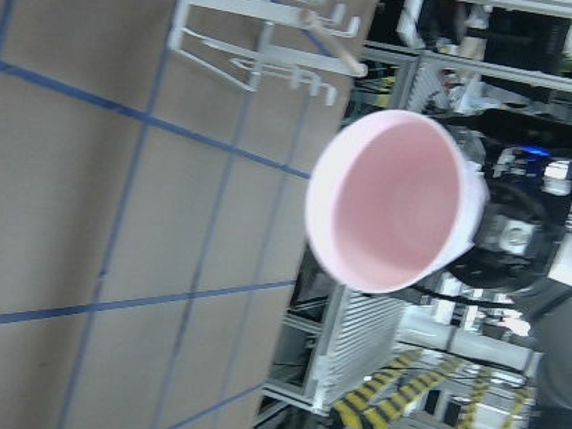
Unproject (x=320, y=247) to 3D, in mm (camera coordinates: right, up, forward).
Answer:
(24, -23, 442)

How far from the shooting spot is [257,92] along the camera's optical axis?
110.2 cm

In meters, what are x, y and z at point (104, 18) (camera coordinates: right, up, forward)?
(-0.204, 0.221, 0.757)

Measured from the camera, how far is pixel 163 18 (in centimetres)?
85.0

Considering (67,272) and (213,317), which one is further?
(213,317)

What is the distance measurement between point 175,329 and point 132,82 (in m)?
0.41

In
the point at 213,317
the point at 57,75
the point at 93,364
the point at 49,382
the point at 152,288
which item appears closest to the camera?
the point at 57,75

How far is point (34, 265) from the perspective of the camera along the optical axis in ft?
2.47

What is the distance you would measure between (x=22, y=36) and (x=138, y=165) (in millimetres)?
243

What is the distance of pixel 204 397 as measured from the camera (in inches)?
45.32

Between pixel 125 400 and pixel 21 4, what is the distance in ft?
1.86

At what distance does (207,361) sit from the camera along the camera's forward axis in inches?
44.46

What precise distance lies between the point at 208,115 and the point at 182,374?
424 millimetres

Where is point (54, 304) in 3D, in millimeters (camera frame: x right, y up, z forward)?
(-278, -110, 797)

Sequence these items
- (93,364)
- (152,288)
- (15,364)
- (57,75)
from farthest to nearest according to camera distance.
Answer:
(152,288) > (93,364) > (15,364) > (57,75)

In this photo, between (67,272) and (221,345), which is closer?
(67,272)

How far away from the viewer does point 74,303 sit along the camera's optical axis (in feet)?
2.71

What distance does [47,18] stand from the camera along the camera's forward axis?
0.69 m

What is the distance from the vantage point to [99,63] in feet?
2.51

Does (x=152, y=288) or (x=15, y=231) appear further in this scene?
(x=152, y=288)

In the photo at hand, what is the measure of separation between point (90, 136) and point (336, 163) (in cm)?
43.3

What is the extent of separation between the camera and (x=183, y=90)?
92.3 centimetres

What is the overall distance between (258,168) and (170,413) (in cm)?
43.9
